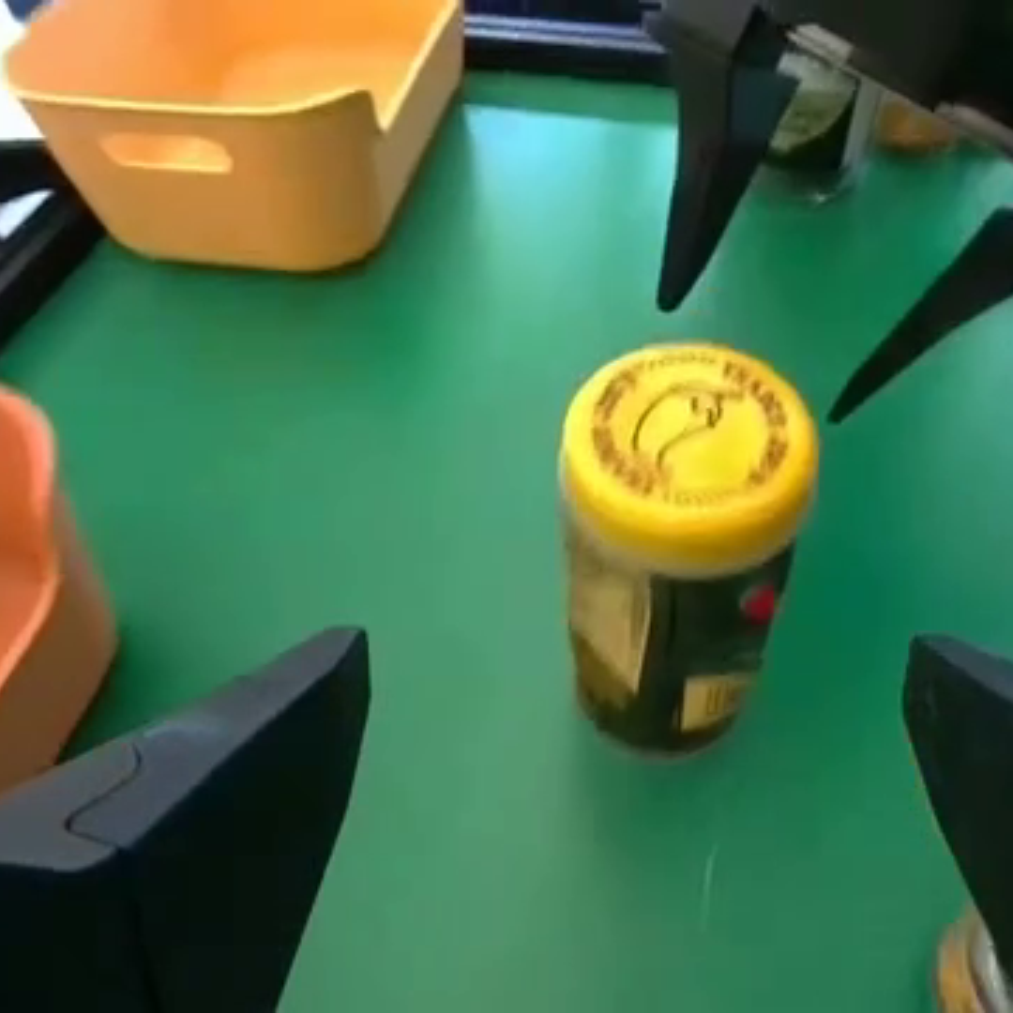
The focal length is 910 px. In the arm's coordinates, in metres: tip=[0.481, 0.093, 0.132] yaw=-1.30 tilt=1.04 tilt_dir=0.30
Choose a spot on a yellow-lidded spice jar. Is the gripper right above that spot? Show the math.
Yellow-lidded spice jar: pixel (690, 431)
Where the gripper would land: (628, 959)
Offset right in the picture: about 0.015 m
Offset up in the picture: about 0.073 m
Picture right, in the arm's axes = (cos(yaw), sin(yaw)) = (cos(-1.30), sin(-1.30)) = (0.267, -0.964)
Picture up, in the arm's axes = (-sin(yaw), cos(yaw)) = (0.964, 0.267)
Move = offset right * picture right + offset up * picture up = 0.015 * (0.267, -0.964) + 0.073 * (0.964, 0.267) = (0.074, 0.005) m
Goal = tip + move = (0.481, 0.093) + (0.074, 0.005) = (0.555, 0.098) m
Distance to move = sqrt(0.074^2 + 0.005^2) = 0.074 m
Lined up (within 0.02 m)? 0.074 >= 0.02, so no
